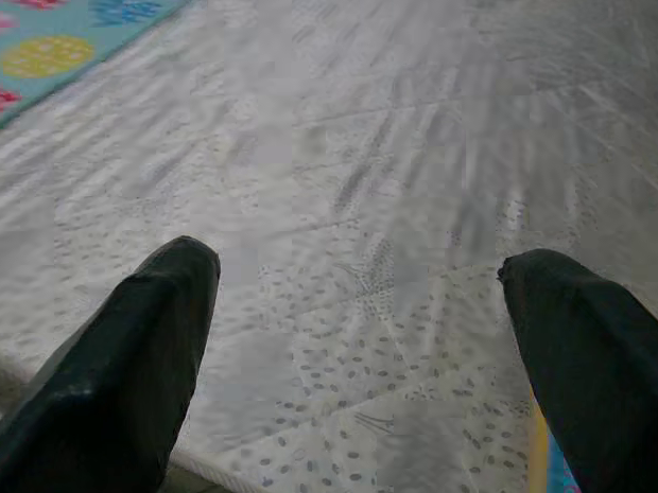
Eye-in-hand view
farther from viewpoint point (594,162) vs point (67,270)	point (594,162)
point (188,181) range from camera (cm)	54
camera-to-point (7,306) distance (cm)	42
